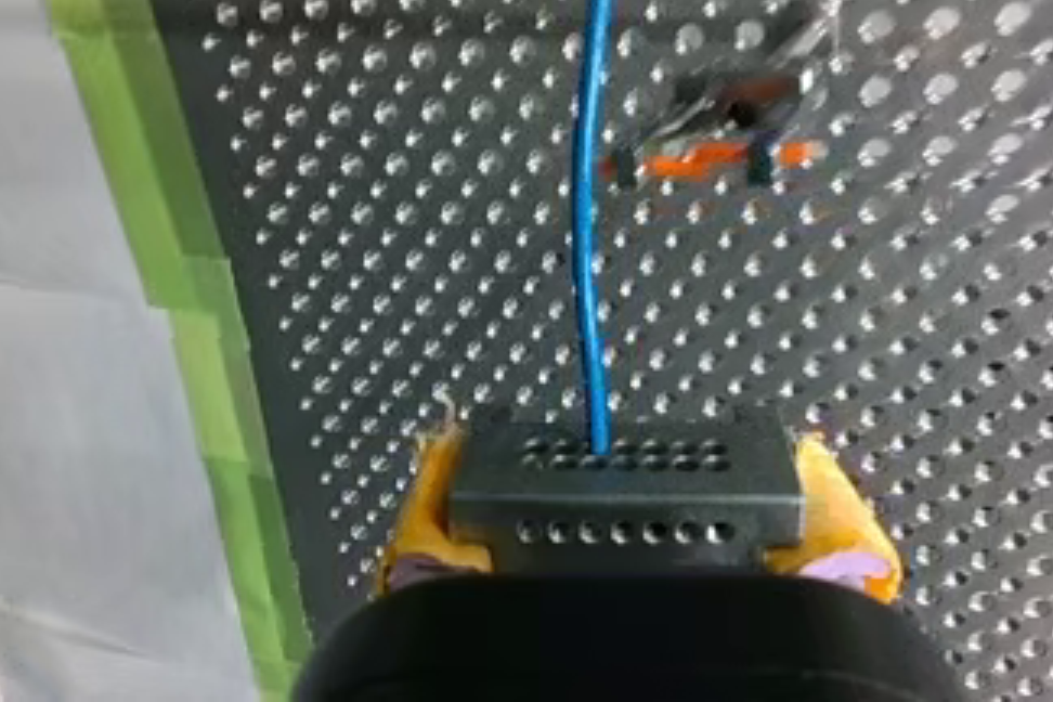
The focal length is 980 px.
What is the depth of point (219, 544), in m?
0.510
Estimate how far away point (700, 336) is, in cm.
37.2
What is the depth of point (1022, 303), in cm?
33.1
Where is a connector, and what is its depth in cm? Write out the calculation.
Pixel: (632, 518)
Opposite edges: (453, 489), (801, 494)
Size in the image = sqrt((801 - 453)^2 + (494 - 489)^2) = 348 px
Real size ≈ 4.0 cm
Distance = focal length * real size / size in the image = 980 * 4.0 / 348 = 11.3 cm
